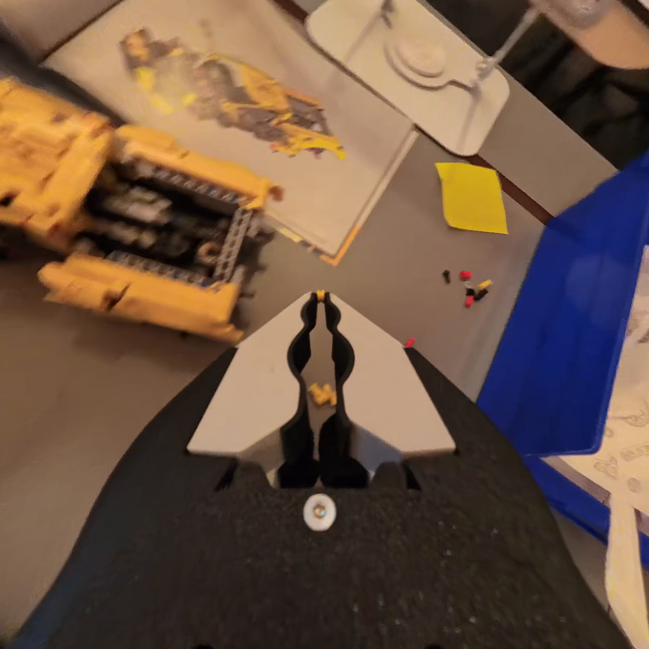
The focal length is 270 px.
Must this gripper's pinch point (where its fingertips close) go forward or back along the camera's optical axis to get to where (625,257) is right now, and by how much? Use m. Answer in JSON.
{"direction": "forward", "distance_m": 0.034}

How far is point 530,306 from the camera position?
252 millimetres

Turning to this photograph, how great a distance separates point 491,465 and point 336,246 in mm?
206

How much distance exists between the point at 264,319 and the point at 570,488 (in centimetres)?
24.7

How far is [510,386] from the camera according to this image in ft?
0.702

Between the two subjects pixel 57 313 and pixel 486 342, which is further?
pixel 486 342

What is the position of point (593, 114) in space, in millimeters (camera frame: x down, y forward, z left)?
(-1206, 1560, -1539)

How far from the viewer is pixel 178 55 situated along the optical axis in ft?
0.727

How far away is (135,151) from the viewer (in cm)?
16.4

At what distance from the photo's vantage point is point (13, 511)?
151mm

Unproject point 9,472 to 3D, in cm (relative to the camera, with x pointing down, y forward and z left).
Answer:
(8.4, 15.4, 17.8)

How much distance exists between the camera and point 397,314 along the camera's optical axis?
0.240 m

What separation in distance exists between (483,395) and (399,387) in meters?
0.200

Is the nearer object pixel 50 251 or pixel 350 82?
pixel 50 251

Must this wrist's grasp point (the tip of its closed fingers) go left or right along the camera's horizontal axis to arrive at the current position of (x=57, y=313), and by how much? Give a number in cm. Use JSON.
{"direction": "left", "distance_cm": 17.2}

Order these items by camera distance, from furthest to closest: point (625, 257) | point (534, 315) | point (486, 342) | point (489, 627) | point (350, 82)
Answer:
point (350, 82) → point (486, 342) → point (534, 315) → point (625, 257) → point (489, 627)

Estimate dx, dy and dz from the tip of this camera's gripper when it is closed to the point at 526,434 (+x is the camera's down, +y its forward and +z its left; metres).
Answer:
(0.086, 0.022, -0.130)

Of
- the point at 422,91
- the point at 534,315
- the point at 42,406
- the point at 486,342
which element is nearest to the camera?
the point at 42,406

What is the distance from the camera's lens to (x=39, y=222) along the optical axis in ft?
0.411

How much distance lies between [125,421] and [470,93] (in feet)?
1.558

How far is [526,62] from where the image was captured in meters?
1.444

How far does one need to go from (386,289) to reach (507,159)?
0.241m

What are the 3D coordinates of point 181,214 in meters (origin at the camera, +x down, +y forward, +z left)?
(-0.073, 0.182, 0.095)

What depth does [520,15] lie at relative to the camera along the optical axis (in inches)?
66.85

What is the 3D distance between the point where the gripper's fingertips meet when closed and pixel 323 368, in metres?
0.079

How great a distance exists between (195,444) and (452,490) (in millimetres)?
58
